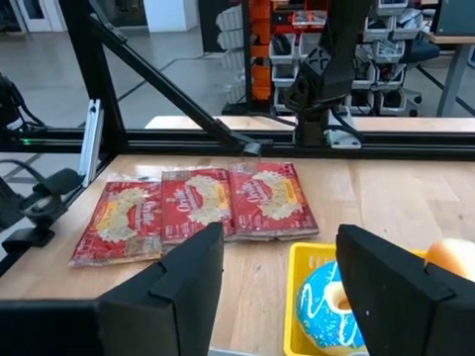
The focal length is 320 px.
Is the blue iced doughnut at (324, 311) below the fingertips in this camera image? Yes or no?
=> yes
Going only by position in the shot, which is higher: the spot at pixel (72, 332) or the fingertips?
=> the fingertips
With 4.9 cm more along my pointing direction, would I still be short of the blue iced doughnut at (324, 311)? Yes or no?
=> yes
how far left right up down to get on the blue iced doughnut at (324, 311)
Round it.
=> right by 5 cm and down by 12 cm
